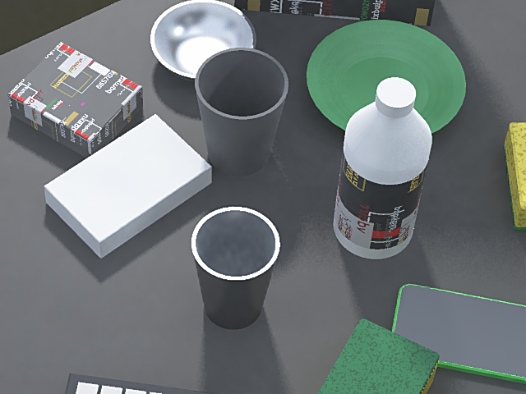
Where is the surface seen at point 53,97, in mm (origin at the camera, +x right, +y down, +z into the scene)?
(-186, -89, 1318)

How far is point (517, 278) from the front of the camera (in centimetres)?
126.1

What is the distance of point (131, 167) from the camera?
1.28m

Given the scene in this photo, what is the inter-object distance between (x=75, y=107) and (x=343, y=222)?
0.26 m

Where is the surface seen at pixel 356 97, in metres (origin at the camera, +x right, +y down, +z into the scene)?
(0.086, -0.092, 1.366)

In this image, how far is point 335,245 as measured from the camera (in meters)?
1.27

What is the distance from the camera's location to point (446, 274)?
1.26m

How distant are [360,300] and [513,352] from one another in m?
0.13

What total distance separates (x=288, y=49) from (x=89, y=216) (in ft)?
0.91

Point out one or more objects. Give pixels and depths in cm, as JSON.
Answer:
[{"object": "box", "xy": [127, 185], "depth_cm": 127.1}, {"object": "cup", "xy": [234, 254], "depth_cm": 121.9}]

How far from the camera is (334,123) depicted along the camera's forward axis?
1326 millimetres

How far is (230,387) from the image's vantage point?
1.19 m

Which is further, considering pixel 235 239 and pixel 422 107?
pixel 422 107

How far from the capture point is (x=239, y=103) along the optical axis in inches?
51.94

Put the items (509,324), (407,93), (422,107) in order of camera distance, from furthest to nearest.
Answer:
(422,107) → (509,324) → (407,93)

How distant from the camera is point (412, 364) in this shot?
1.16m

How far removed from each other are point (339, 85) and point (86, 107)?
23.6 cm
